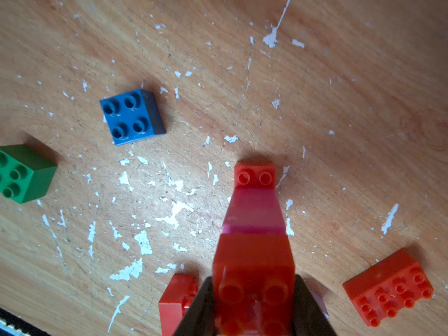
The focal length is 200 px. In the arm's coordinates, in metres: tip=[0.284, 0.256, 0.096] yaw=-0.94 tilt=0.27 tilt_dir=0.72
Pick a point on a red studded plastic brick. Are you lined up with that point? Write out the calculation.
Red studded plastic brick: at (253, 270)
Going straight down, the gripper lands at: (254, 286)
Gap right in the image ≈ 0.000 m
Gap up in the image ≈ 0.024 m
Image right, in the arm's axes = (cos(yaw), sin(yaw)) = (cos(-0.94), sin(-0.94)) = (0.590, -0.808)
Image up, in the arm's axes = (-sin(yaw), cos(yaw)) = (0.808, 0.590)
Move = gap right × image right + gap up × image up = 0.000 × (0.590, -0.808) + 0.024 × (0.808, 0.590) = (0.019, 0.014) m
New position = tip + move = (0.284, 0.256) + (0.019, 0.014) = (0.303, 0.270) m
Length of the move = √(0.019² + 0.014²) = 0.024 m
Lined up (within 0.02 m)? 0.024 ≥ 0.02, so no
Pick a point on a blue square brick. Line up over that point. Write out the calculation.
Blue square brick: at (131, 115)
Going straight down, the gripper lands at: (254, 286)
Gap right in the image ≈ -0.091 m
Gap up in the image ≈ 0.077 m
Image right, in the arm's axes = (cos(yaw), sin(yaw)) = (cos(-0.94), sin(-0.94)) = (0.590, -0.808)
Image up, in the arm's axes = (-sin(yaw), cos(yaw)) = (0.808, 0.590)
Move = gap right × image right + gap up × image up = -0.091 × (0.590, -0.808) + 0.077 × (0.808, 0.590) = (0.009, 0.119) m
New position = tip + move = (0.284, 0.256) + (0.009, 0.119) = (0.293, 0.375) m
Length of the move = √(0.009² + 0.119²) = 0.119 m
Lined up before the move (within 0.02 m)? 0.119 ≥ 0.02, so no
